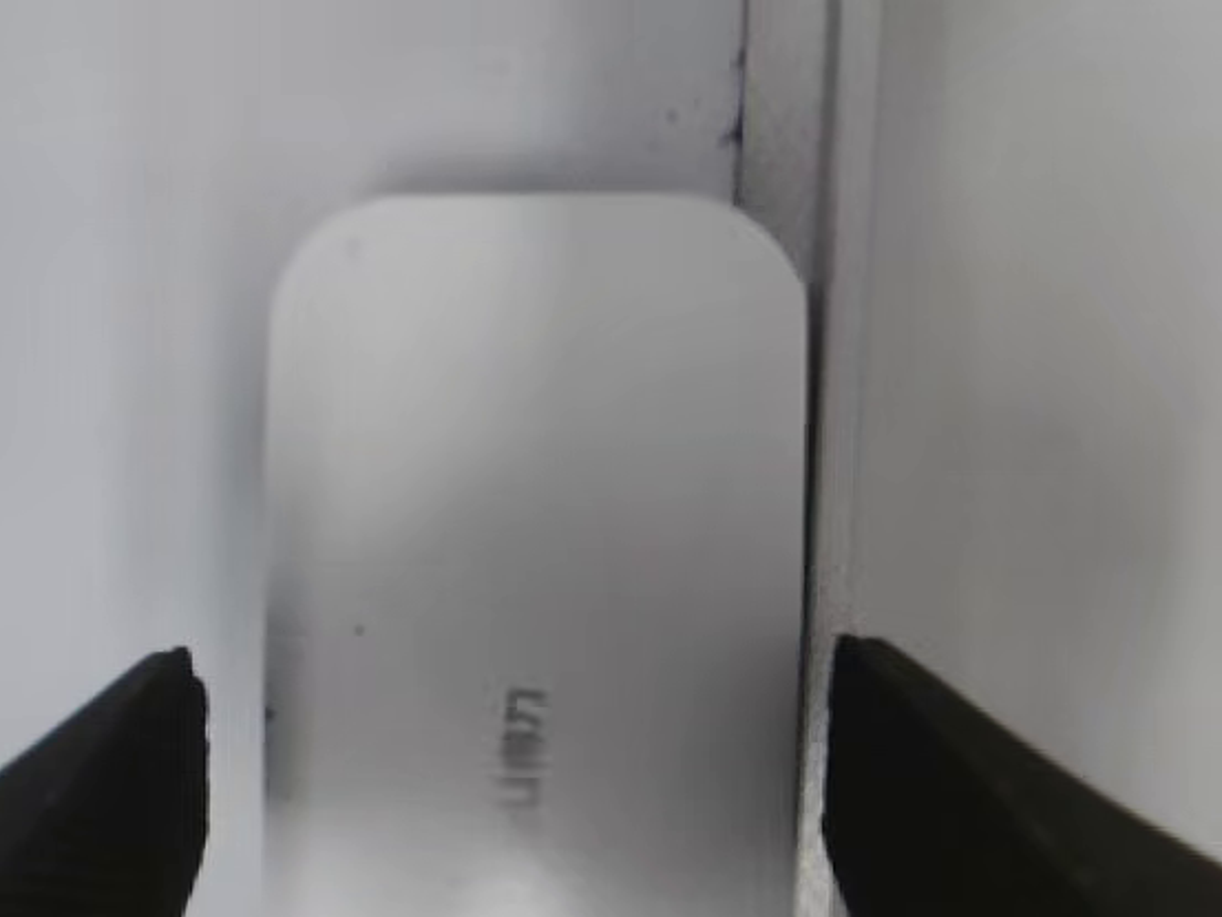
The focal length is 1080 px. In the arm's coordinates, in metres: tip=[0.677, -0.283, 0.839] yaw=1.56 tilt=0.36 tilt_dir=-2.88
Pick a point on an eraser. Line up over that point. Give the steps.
Eraser: pixel (529, 553)
Going straight down, the gripper lands at: (534, 642)
Offset right in the picture: about 0.002 m
Offset up in the picture: about 0.018 m
Picture right, in the arm's axes = (cos(yaw), sin(yaw)) = (cos(1.56), sin(1.56)) = (0.011, 1.000)
Picture up, in the arm's axes = (-sin(yaw), cos(yaw)) = (-1.000, 0.011)
Move = offset right * picture right + offset up * picture up = 0.002 * (0.011, 1.000) + 0.018 * (-1.000, 0.011) = (-0.018, 0.002) m
New position = tip + move = (0.677, -0.283) + (-0.018, 0.002) = (0.659, -0.281) m
Length of the move = sqrt((-0.018)^2 + 0.002^2) = 0.018 m
Lined up before the move (within 0.02 m)? 0.018 < 0.02, so yes
